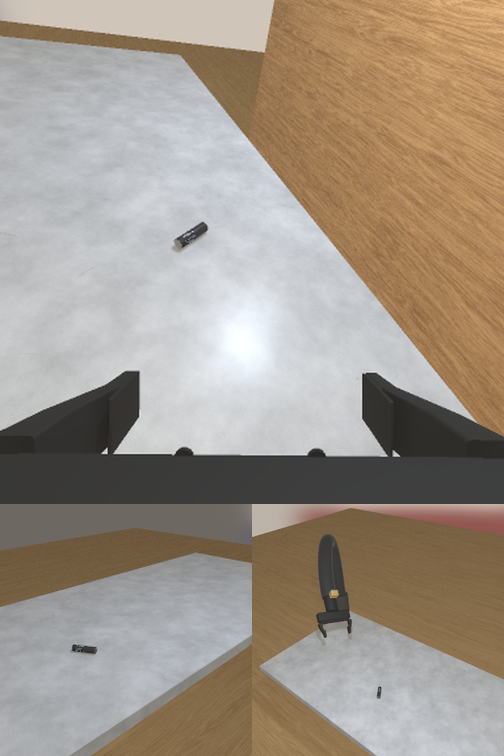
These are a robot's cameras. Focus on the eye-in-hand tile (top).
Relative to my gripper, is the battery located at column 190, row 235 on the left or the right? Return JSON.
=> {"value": "left"}
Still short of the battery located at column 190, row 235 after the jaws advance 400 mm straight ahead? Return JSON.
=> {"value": false}
